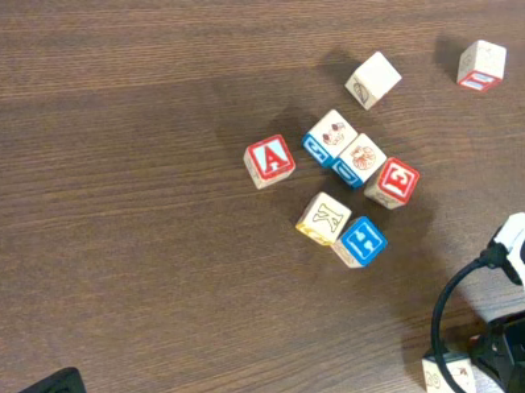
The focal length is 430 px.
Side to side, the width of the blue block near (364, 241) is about 3.0 centimeters.
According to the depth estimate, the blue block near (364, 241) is 34.6 centimeters from the camera.
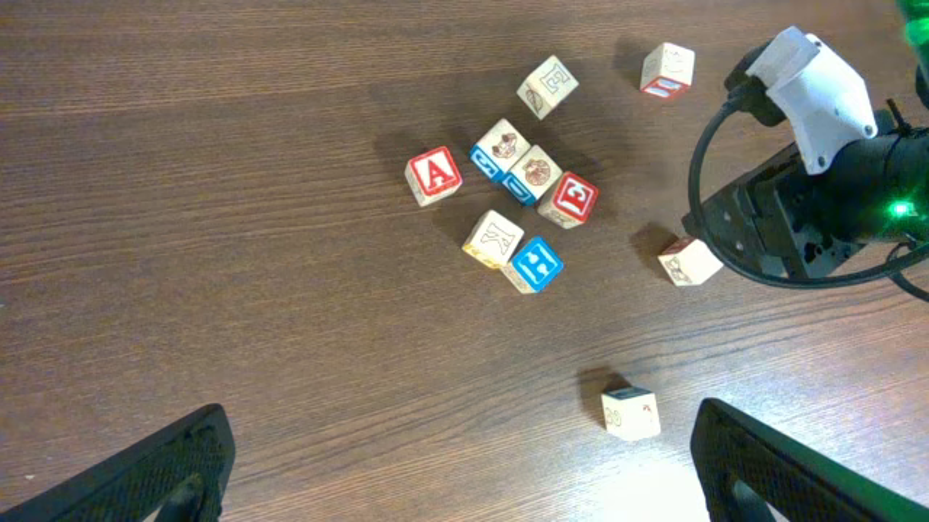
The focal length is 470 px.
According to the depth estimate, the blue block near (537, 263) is 34.5 centimeters from the camera.
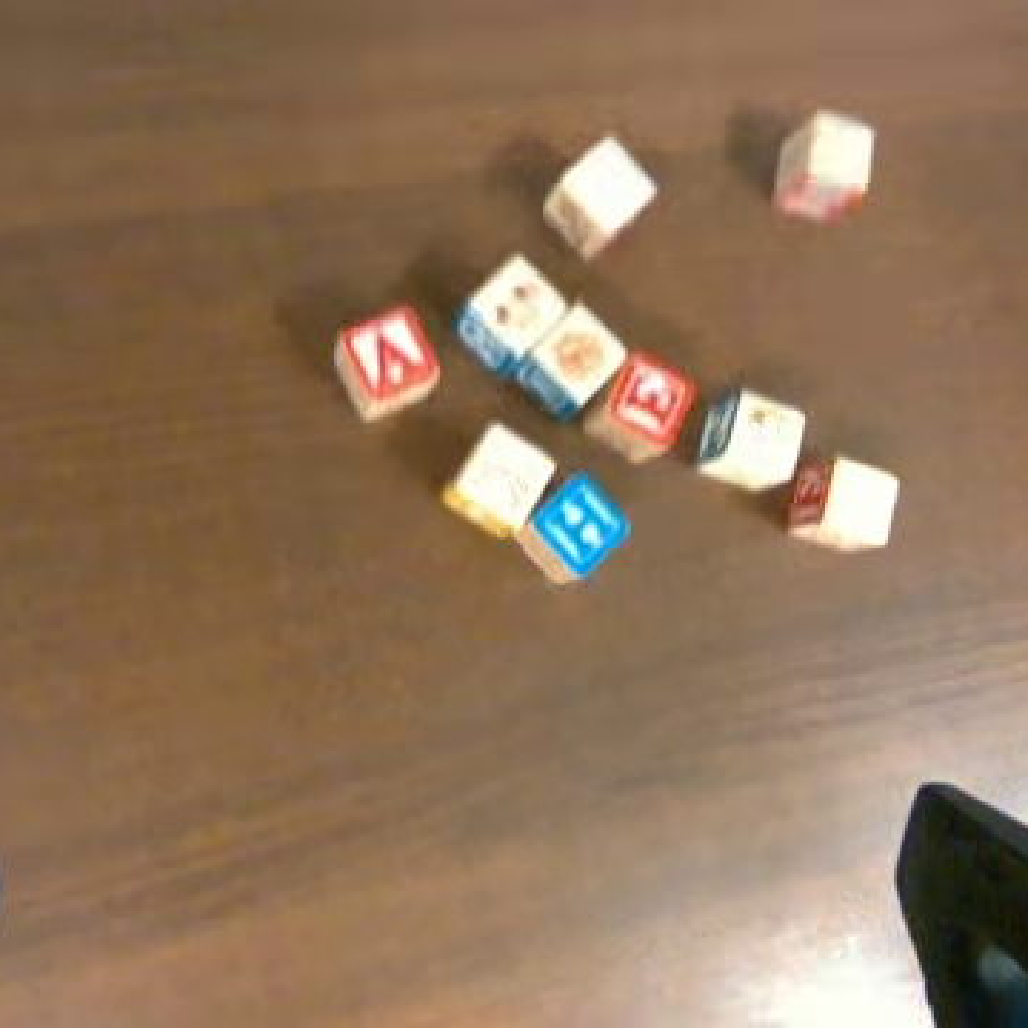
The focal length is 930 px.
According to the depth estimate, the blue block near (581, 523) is 36.3 centimeters from the camera.
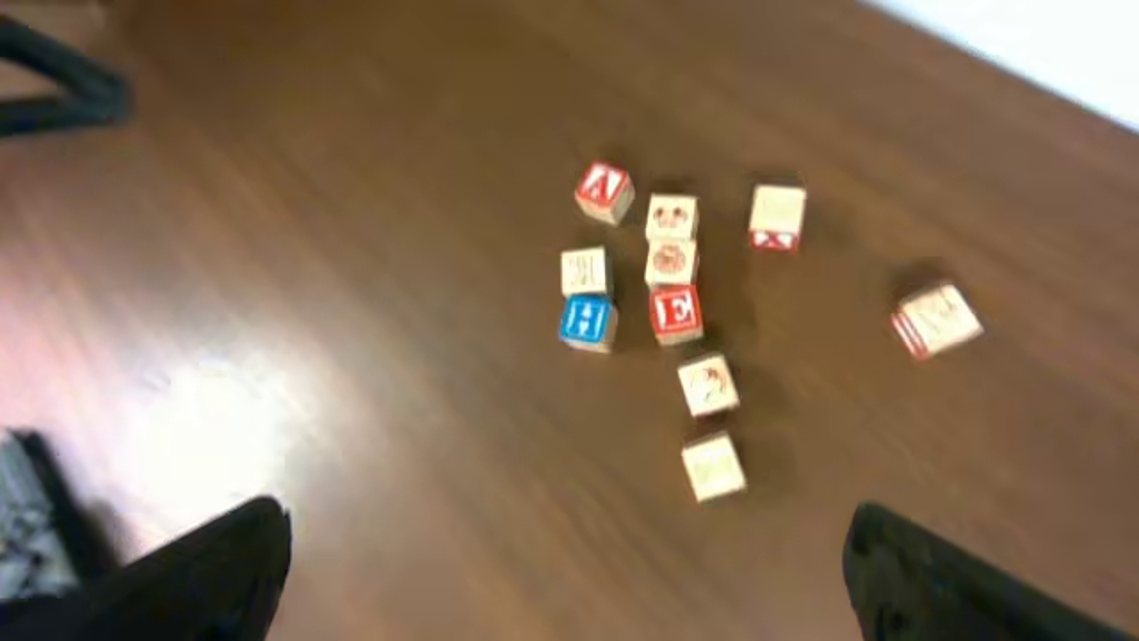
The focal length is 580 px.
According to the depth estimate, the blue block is 38.9 centimeters from the camera.
